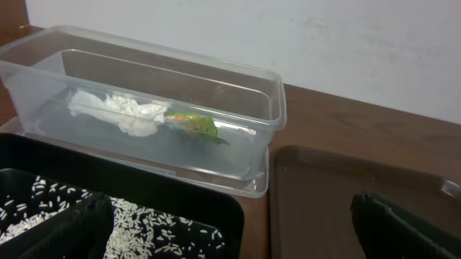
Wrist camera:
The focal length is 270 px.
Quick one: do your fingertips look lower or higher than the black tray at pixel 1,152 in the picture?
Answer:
Lower
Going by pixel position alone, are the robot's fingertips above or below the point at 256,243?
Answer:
Above
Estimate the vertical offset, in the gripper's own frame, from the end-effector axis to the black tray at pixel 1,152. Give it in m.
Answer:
Down 0.09 meters
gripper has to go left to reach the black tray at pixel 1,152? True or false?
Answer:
True
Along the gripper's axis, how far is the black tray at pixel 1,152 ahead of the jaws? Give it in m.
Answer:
0.16 meters
